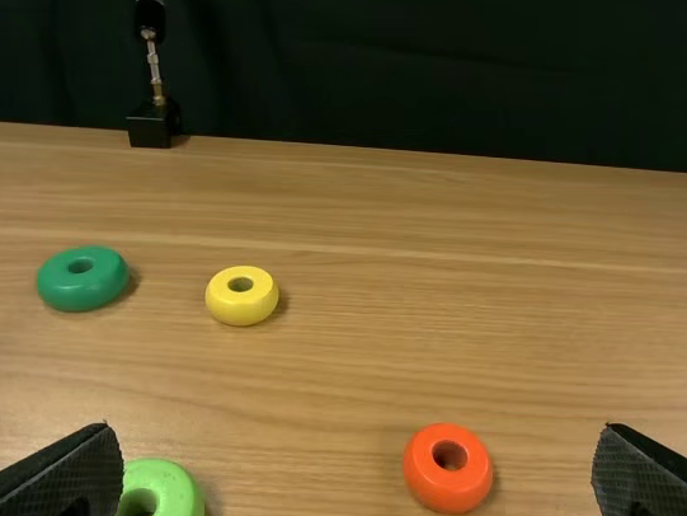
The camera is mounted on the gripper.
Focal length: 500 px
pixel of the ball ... can't see any ball
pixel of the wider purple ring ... not visible
range pixel (12, 17) to pixel (446, 488) (inches) ... 30.4
proximity winner pixel (414, 112) vs pixel (287, 364) ... pixel (287, 364)
pixel of the black stand ... (150, 126)
